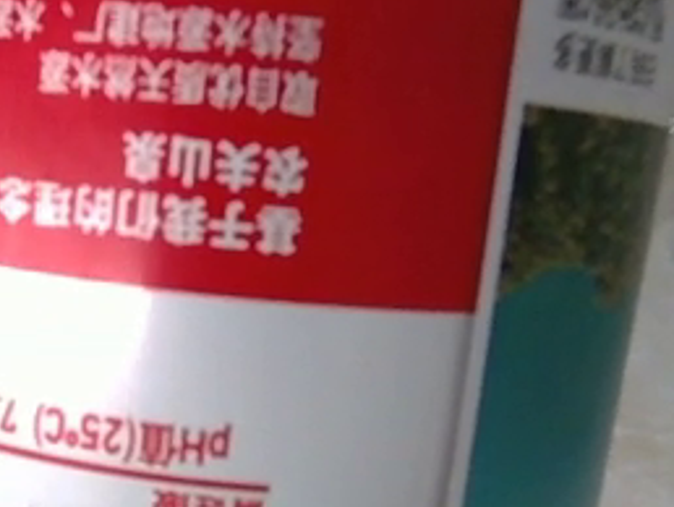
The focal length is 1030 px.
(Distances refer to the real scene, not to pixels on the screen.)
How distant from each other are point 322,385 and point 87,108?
0.063 ft

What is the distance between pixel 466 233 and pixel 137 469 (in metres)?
0.022

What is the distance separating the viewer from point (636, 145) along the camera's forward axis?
0.223 feet

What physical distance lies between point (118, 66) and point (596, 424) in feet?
0.129

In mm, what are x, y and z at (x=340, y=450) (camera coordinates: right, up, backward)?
(0, -11, -57)

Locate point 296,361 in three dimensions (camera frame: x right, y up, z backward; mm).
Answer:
(-2, -6, -56)

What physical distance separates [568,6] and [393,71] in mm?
12

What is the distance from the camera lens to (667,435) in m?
0.313

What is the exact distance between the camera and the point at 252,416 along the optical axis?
55 mm

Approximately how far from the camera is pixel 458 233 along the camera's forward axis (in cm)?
5.8

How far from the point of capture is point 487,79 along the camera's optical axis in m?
0.057

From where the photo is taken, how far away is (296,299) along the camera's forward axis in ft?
0.180

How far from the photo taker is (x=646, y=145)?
0.070 m

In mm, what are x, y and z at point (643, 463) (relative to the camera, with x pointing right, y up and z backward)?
(87, -61, -311)

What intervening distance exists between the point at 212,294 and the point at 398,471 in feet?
0.050

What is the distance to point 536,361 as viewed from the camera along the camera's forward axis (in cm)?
6.4

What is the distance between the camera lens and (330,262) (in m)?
0.055
